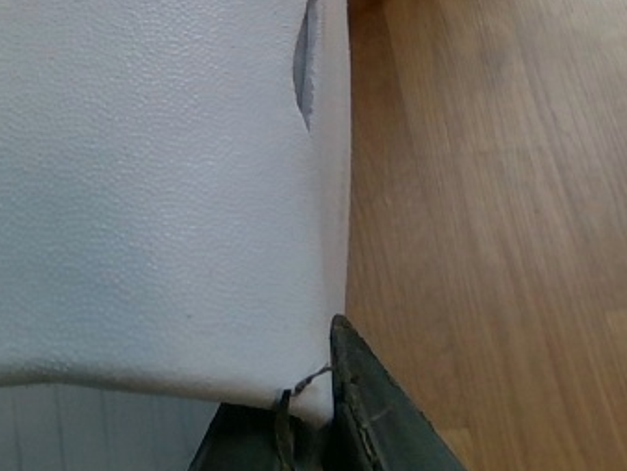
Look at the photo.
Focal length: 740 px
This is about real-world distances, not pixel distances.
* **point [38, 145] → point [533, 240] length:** 0.52 meters.
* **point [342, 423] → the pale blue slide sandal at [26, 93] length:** 0.05 meters.
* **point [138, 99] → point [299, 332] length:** 0.03 meters.
